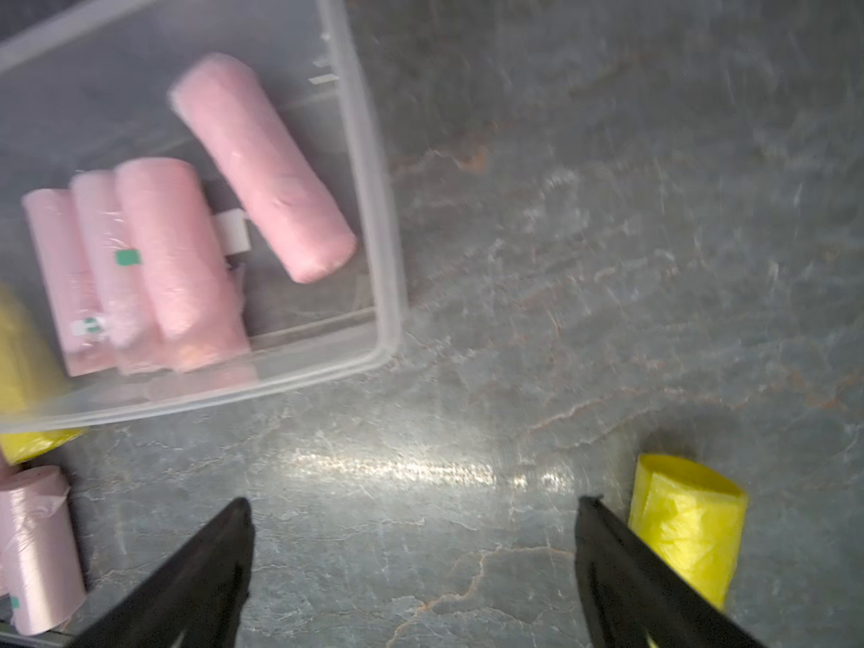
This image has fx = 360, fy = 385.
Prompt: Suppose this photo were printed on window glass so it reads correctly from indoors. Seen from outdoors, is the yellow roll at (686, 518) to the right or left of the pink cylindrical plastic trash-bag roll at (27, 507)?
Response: Left

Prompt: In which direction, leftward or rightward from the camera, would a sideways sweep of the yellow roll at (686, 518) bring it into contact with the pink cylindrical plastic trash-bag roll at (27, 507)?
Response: Leftward

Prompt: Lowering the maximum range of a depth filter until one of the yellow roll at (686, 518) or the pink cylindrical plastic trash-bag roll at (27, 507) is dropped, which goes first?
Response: The pink cylindrical plastic trash-bag roll

